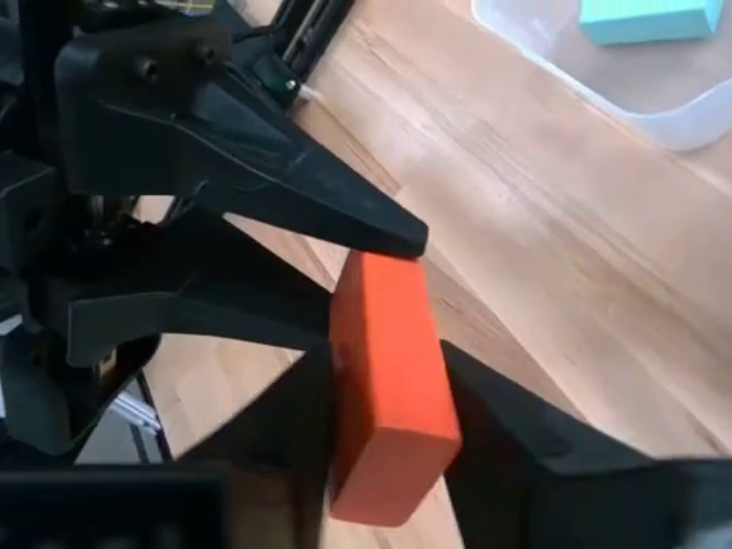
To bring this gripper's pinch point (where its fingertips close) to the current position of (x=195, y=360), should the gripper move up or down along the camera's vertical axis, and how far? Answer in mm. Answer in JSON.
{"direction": "down", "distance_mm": 79}

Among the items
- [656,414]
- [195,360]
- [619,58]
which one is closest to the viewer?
[656,414]

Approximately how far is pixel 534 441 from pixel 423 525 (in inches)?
12.83

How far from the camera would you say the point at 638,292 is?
28.3 cm

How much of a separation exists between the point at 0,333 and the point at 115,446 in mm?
223

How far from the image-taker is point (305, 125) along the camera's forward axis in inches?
18.63

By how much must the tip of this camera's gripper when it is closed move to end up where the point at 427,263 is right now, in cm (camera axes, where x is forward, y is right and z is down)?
(26.1, 4.1, -2.7)

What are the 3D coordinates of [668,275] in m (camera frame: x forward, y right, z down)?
(0.275, 0.164, 0.000)

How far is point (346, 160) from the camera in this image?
17.07 inches

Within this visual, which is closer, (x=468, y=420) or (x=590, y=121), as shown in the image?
(x=468, y=420)

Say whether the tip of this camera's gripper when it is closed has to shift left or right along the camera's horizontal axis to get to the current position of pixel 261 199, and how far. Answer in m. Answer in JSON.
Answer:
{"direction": "left", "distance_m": 0.030}

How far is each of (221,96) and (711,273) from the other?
0.858 feet

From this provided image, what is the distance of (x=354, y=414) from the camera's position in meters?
0.085

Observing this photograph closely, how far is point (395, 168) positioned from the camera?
0.399 m

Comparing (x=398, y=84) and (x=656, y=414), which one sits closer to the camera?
(x=656, y=414)

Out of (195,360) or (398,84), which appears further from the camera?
(195,360)

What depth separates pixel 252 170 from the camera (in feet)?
0.384

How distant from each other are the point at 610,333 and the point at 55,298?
0.911ft

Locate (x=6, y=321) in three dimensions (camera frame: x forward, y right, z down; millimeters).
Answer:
(498, -381, 49)

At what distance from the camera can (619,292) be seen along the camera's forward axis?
289mm

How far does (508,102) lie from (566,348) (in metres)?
0.169

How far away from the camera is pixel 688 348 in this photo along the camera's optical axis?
0.267 meters

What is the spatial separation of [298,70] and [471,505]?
46.0cm

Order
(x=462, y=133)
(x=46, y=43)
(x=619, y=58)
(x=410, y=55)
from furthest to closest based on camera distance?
(x=410, y=55) → (x=462, y=133) → (x=619, y=58) → (x=46, y=43)

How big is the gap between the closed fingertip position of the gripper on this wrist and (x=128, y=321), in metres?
0.072

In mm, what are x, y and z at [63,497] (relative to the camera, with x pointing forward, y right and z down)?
(34, -22, 16)

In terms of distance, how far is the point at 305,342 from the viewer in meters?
0.135
